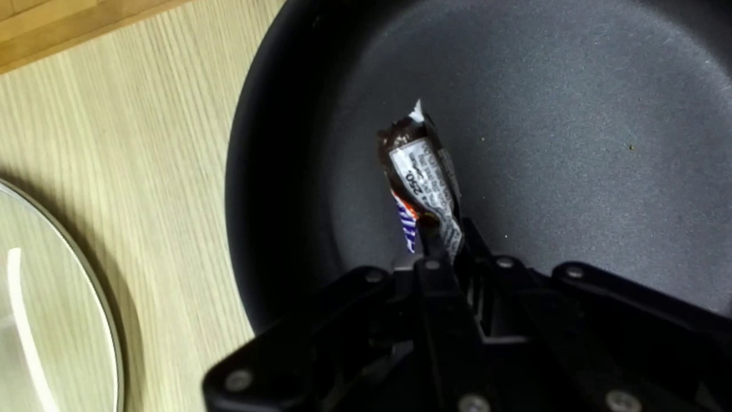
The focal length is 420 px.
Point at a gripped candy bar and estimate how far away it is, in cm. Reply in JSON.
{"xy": [415, 161], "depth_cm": 15.5}
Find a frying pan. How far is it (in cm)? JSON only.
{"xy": [573, 89], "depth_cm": 21.3}
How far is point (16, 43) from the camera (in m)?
1.220
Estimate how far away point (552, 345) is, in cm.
8.6
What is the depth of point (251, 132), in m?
0.196
